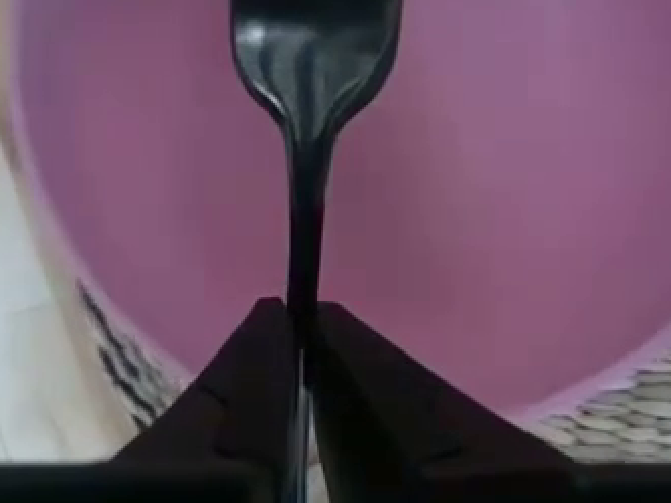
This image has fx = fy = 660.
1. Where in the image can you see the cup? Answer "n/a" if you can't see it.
n/a
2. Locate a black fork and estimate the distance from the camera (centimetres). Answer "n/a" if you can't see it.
column 312, row 13, 10 centimetres
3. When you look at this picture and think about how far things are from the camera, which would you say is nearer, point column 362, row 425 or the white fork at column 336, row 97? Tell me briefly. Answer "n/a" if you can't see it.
n/a
